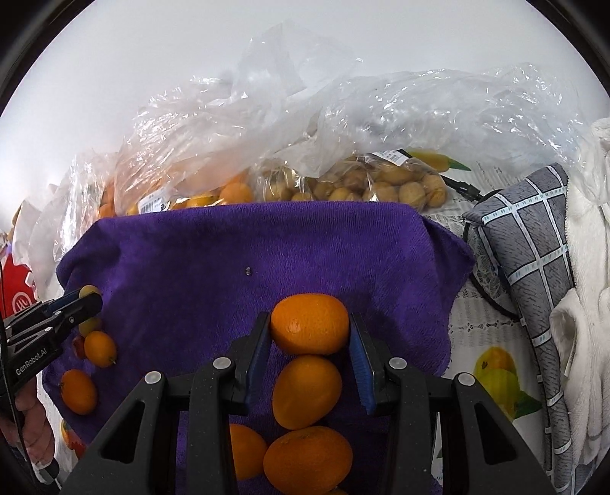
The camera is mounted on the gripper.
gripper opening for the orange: 3.6 centimetres.
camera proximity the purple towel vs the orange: The orange.
